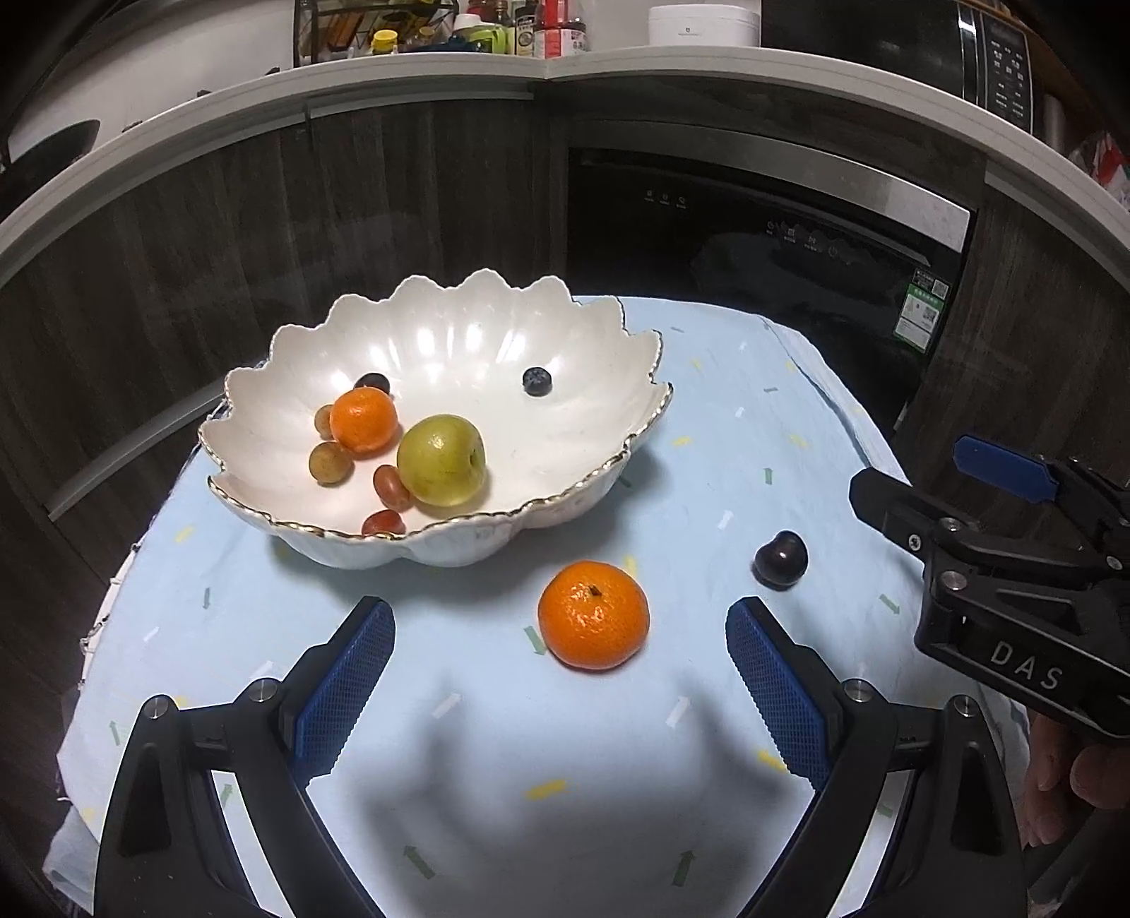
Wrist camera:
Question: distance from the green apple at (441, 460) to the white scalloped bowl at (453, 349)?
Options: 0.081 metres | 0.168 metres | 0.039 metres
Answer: 0.168 metres

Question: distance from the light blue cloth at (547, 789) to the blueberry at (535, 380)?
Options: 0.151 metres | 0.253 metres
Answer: 0.253 metres

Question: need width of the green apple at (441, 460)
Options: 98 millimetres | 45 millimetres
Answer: 45 millimetres

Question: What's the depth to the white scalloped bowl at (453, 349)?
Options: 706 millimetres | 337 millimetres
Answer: 337 millimetres

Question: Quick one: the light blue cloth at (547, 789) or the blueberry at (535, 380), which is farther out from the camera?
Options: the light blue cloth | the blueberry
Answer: the blueberry

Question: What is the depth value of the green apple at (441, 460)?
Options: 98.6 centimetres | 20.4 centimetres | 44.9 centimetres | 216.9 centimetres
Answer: 20.4 centimetres

